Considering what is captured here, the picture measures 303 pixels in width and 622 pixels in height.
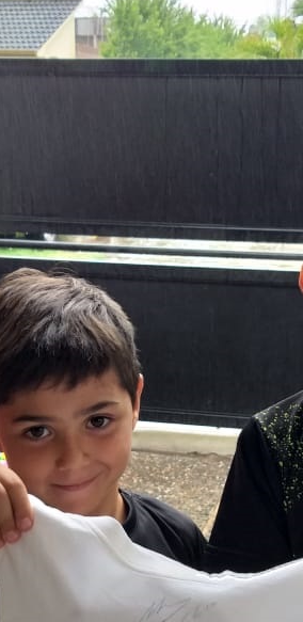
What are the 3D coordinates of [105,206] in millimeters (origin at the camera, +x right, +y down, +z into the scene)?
(-233, -520, 4109)

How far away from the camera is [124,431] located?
0.89 metres

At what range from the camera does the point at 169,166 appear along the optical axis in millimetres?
3969

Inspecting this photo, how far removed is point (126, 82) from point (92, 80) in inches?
7.2

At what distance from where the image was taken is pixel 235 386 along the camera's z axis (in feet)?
13.1

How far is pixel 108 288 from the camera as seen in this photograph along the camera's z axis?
4.11m

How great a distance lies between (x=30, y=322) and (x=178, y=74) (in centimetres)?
321

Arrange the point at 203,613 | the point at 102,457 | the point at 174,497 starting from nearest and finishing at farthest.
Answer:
the point at 203,613 < the point at 102,457 < the point at 174,497

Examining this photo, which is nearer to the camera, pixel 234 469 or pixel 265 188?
pixel 234 469

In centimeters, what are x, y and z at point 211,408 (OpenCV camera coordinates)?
(31, 50, 402)

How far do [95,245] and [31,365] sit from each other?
3.34 m

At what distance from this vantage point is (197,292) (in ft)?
13.0

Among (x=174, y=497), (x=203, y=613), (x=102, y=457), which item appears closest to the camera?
(x=203, y=613)

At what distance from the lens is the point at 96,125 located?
4053mm

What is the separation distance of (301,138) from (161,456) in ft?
5.35

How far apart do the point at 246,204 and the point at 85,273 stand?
897 millimetres

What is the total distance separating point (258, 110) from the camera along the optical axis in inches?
150

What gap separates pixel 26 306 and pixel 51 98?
3358 mm

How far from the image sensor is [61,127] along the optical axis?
4.11 meters

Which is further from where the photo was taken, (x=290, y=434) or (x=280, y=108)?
(x=280, y=108)

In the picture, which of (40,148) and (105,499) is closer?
(105,499)

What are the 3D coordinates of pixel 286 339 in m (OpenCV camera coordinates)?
(0.66, 0.14, 3.86)

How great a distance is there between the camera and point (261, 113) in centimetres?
380
